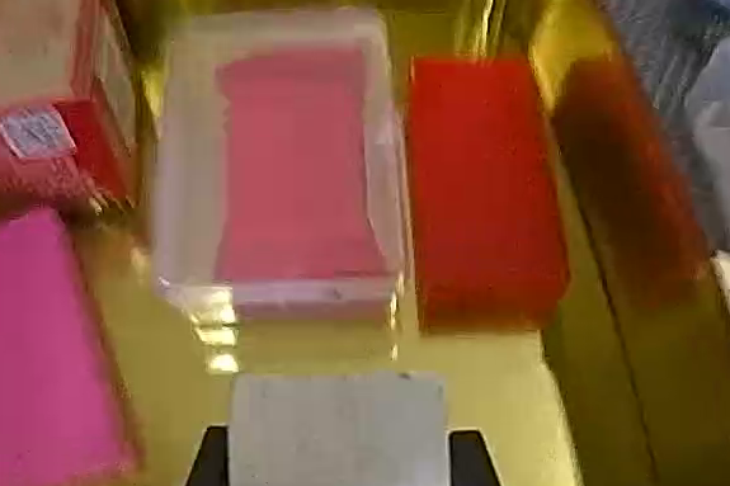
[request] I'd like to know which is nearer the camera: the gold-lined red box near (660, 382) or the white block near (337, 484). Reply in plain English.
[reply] The white block is the nearer one.
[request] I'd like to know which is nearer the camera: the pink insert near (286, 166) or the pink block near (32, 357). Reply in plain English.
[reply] The pink block is the nearer one.
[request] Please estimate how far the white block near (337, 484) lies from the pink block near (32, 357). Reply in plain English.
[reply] ~7.6 centimetres
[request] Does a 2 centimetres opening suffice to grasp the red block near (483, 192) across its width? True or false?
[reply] False
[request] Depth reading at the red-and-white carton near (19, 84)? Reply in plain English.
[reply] 15.2 centimetres or so.
